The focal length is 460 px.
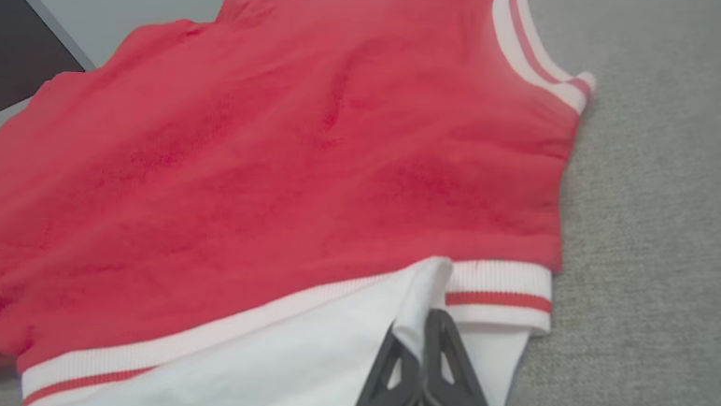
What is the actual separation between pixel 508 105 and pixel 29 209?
0.681ft

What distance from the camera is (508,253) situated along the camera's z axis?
113 mm

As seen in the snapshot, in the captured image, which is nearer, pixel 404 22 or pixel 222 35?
pixel 404 22

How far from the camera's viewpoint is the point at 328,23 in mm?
260

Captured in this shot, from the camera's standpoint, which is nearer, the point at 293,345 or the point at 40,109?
the point at 293,345

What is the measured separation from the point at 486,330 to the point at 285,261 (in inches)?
2.65

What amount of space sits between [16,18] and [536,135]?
141.5 centimetres

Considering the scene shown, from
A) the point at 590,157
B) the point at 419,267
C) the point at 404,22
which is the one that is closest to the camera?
the point at 419,267

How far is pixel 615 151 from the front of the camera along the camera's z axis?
128 mm

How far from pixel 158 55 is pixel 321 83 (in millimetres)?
207

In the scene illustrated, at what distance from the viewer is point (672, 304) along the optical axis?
0.312 feet

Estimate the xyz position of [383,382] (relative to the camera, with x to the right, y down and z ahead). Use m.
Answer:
(0.004, 0.031, 0.077)

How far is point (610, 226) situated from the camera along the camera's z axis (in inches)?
4.48

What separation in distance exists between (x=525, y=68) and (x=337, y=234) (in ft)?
0.303

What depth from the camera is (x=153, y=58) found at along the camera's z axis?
34.7cm

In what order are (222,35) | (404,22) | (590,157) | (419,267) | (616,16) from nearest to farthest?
(419,267) < (590,157) < (616,16) < (404,22) < (222,35)

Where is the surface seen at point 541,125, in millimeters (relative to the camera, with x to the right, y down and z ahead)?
(53, -23, 133)

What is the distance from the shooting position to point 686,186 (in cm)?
11.2

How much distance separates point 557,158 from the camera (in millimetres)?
127

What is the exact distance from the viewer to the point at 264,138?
0.183 m

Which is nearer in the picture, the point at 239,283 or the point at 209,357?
the point at 209,357

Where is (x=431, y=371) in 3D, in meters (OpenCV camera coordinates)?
(0.012, 0.029, 0.076)

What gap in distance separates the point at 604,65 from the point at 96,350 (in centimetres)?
18.8
